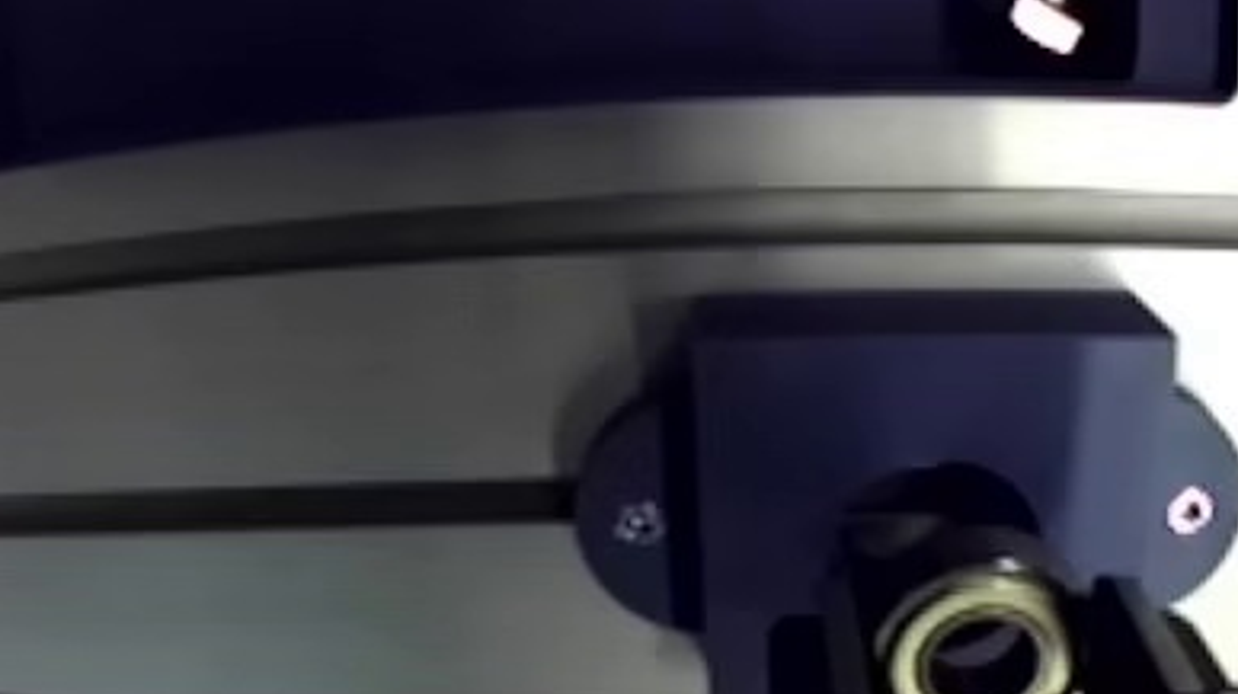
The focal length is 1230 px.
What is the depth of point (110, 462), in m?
0.214
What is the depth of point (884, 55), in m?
0.178
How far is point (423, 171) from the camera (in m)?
0.192
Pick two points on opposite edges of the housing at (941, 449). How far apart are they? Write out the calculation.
Real size ≈ 10.3 cm
Endpoints: (589, 567), (1171, 373)
Size in the image = sqrt((1171 - 589)^2 + (567 - 373)^2) = 613 px
